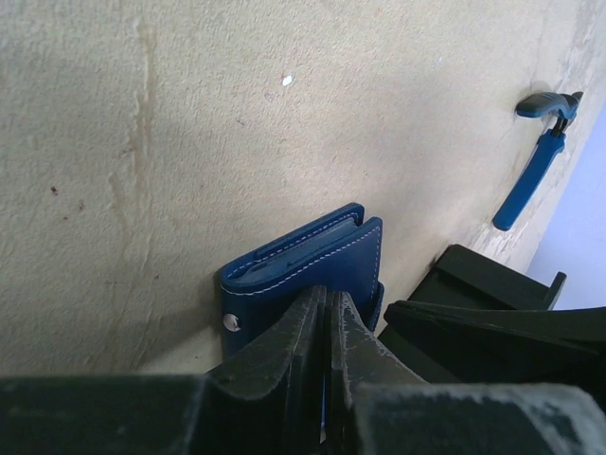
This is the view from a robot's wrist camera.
> Tell me how far it is between the card holder located at (x=305, y=259) and point (x=221, y=252).
2.9 cm
> I'd like to know the distance between point (x=513, y=371) and point (x=466, y=181).
14.8 cm
> The card holder located at (x=305, y=259) farther than point (x=148, y=26) by?
5.3 cm
> how much further back is point (x=191, y=359) compared to point (x=108, y=153)
4.8 cm
